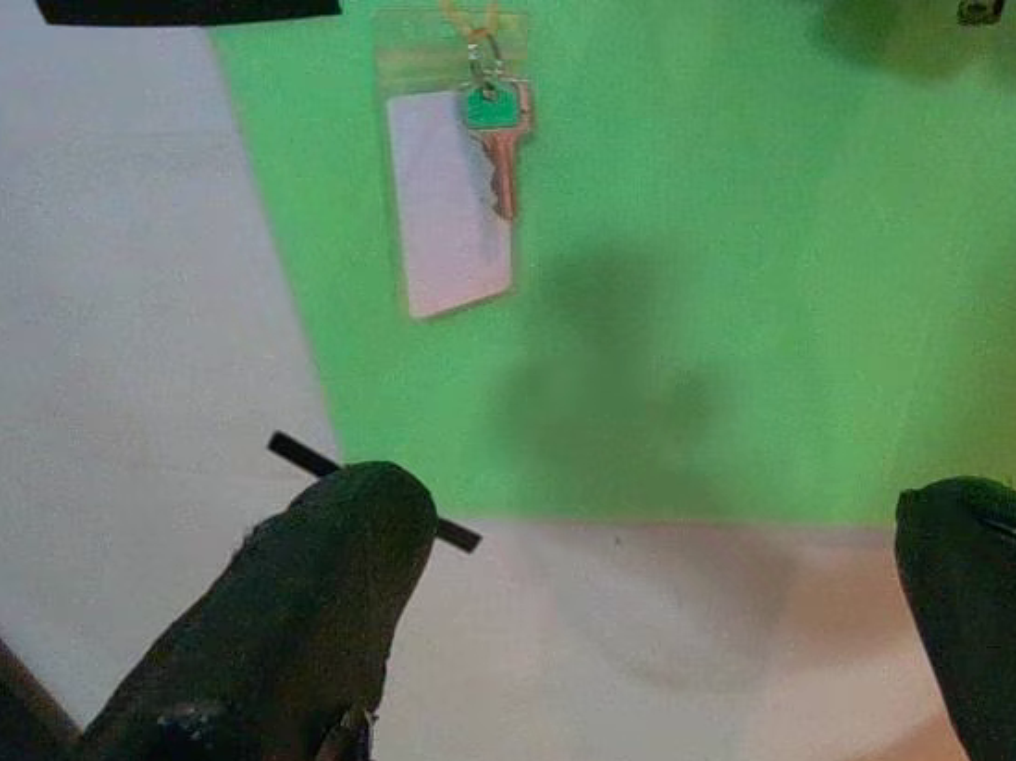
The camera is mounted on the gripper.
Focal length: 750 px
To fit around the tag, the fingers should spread 3.7 cm.
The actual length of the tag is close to 7.7 cm.
